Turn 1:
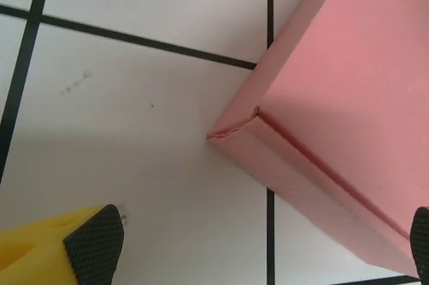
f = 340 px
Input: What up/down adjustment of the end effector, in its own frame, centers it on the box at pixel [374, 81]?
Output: 1.5 centimetres up
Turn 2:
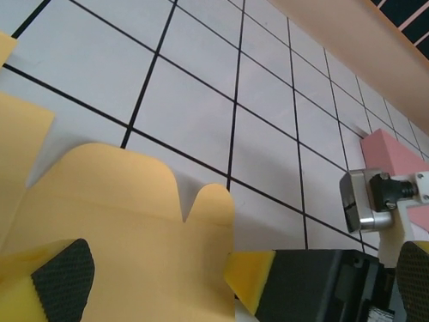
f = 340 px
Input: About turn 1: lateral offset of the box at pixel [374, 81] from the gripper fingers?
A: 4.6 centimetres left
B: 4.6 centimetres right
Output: B
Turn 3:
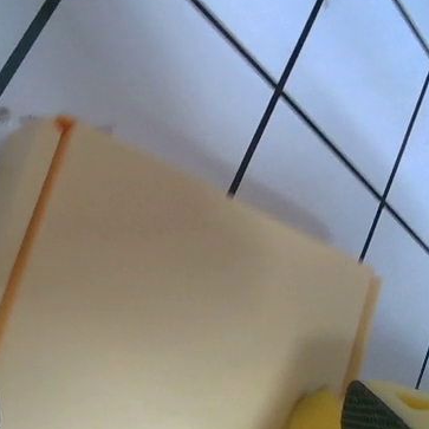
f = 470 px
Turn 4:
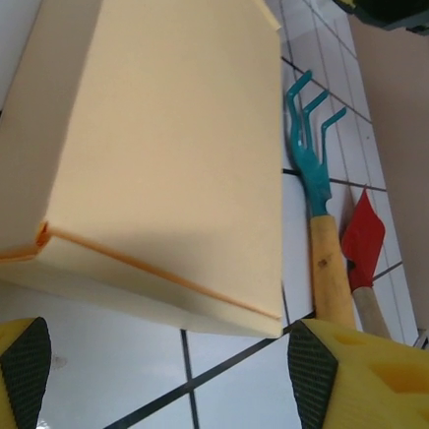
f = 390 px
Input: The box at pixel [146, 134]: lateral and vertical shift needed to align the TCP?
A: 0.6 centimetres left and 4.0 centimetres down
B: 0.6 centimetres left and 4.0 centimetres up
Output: B
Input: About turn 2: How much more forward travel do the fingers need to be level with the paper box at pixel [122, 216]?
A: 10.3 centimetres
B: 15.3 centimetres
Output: A
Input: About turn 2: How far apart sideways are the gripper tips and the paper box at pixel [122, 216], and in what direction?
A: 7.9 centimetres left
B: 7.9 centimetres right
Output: A
